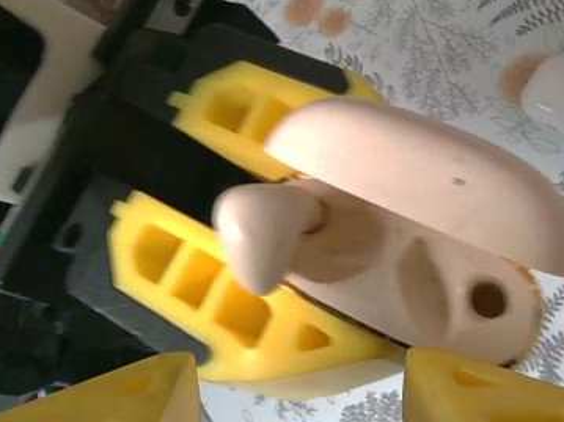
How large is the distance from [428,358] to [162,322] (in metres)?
0.057

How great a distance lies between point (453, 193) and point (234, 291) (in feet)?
0.167

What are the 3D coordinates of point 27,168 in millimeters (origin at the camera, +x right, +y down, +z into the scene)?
(-64, -11, 154)

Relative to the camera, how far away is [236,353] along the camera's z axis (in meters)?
0.118

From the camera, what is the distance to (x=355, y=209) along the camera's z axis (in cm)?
10.8

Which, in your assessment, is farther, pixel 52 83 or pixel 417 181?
pixel 52 83

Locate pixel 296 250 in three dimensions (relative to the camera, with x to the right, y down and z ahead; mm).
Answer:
(2, 7, 109)

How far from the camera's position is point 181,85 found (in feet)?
0.443

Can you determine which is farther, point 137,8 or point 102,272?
point 137,8

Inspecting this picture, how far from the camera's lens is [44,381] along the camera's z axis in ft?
1.433

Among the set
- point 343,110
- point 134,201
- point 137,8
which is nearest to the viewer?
point 343,110

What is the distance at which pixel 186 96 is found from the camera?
0.134 meters

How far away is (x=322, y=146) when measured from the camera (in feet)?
0.312

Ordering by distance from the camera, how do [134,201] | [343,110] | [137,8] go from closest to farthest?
[343,110] → [134,201] → [137,8]

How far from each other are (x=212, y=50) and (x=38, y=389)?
38.1 cm

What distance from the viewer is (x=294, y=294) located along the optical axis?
11.5 cm

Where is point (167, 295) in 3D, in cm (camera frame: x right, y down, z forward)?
(-2.3, 1.7, 12.4)

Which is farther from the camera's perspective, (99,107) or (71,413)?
(99,107)

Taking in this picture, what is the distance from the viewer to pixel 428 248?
0.107 m

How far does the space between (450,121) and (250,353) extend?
338mm

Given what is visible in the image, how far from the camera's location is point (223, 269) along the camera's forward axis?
0.125m

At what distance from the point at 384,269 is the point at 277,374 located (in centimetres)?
2.8

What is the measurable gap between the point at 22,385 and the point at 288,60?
1.235 feet
